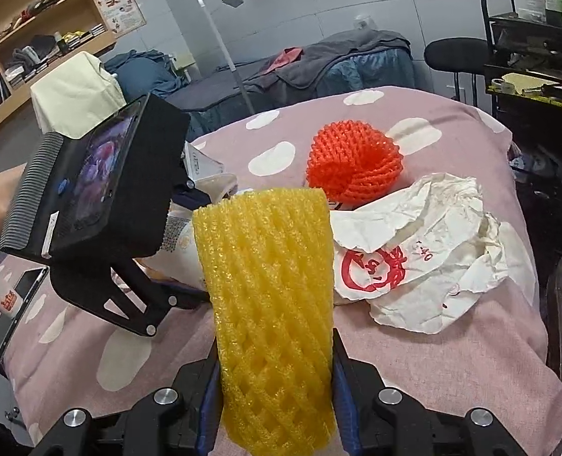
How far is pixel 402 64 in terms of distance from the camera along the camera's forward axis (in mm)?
977

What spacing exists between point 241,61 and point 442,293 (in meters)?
2.46

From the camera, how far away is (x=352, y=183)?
0.28 m

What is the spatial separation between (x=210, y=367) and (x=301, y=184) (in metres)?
0.31

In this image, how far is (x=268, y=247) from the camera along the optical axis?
0.298ft

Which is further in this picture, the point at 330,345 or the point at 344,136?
the point at 344,136

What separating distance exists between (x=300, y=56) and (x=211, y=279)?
101.5 centimetres

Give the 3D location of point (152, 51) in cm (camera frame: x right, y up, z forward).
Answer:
(-113.6, 162.0, 231.1)

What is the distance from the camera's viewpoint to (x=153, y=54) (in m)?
2.33

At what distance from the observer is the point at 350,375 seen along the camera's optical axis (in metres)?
0.08

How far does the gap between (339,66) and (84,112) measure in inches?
50.74

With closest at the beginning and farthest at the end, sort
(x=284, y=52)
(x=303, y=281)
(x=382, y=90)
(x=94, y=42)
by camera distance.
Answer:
(x=303, y=281)
(x=382, y=90)
(x=284, y=52)
(x=94, y=42)

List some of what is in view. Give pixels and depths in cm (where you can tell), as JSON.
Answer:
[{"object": "black cart", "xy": [552, 71]}, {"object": "yellow foam net sleeve", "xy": [268, 300]}, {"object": "tablet", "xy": [2, 333]}, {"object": "stool", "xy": [454, 53], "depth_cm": 82.5}]

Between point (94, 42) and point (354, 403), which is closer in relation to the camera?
point (354, 403)

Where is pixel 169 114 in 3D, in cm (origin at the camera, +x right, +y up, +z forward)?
(-5.1, 5.5, 13.3)

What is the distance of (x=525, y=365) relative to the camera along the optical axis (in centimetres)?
11.0

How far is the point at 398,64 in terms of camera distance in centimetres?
96.4

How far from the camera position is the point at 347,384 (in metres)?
0.08
